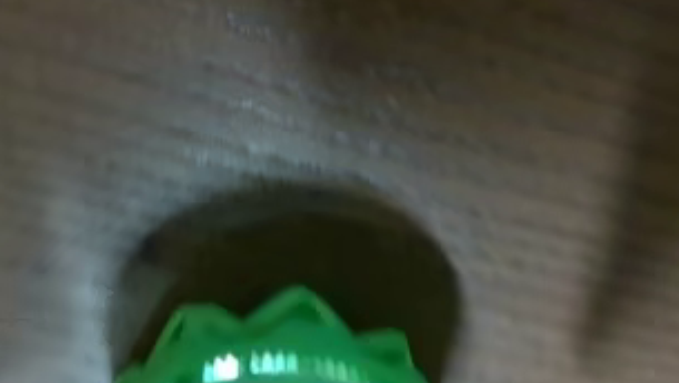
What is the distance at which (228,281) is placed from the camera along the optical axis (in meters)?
0.099

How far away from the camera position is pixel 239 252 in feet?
0.319

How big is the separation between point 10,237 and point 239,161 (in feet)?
0.108

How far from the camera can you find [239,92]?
8.7cm

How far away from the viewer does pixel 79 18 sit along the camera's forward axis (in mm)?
81

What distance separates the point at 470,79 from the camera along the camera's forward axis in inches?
3.56

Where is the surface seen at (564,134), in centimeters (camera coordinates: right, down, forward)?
(2.7, -0.7, 9.5)

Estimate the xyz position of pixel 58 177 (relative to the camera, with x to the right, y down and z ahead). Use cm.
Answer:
(-3.6, -0.2, 8.9)

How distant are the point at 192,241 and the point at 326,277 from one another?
0.75 inches

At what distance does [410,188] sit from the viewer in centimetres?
9.6

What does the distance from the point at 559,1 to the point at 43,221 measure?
0.068m

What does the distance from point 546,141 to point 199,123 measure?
4.3 centimetres

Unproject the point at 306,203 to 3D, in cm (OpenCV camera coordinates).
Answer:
(-0.5, 0.2, 9.5)

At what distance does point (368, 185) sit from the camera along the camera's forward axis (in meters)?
0.095

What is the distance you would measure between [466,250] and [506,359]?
0.81 inches

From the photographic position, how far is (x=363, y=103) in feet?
0.295

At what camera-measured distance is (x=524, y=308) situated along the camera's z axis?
4.19 inches

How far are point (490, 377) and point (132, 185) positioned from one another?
2.38 inches

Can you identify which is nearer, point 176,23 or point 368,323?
point 176,23

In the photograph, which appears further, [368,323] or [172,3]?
[368,323]
